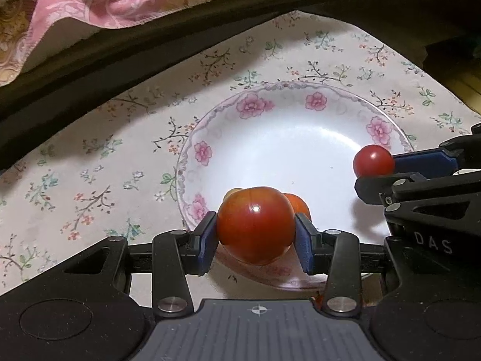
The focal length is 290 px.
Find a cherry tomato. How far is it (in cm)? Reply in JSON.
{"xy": [373, 161], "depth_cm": 17.5}
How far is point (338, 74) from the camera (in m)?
0.321
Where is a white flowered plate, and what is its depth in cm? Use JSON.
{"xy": [288, 137], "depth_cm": 25.5}
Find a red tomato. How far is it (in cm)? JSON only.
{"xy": [256, 227], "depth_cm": 13.0}
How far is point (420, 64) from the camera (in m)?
0.764
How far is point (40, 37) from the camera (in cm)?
19.2
